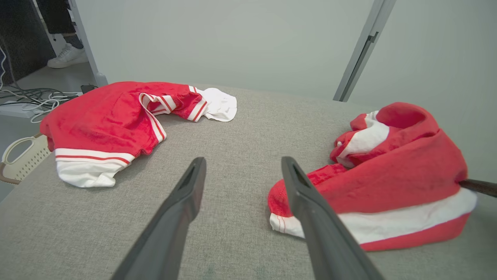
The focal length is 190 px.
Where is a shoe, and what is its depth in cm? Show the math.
Position in the image: (71, 56)
Endpoints: (64, 47), (68, 66)
Apparent span = √((68 - 64)² + (66 - 47)²) = 19 px
Actual span ≈ 13.4 cm
Distance from the camera = focal length · actual span / apparent span = 190 · 13.4 / 19 = 134.0 cm
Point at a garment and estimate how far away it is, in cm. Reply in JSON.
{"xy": [401, 203], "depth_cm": 20.8}
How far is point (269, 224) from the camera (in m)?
0.21
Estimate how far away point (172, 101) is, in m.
0.30
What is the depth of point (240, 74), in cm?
71.5
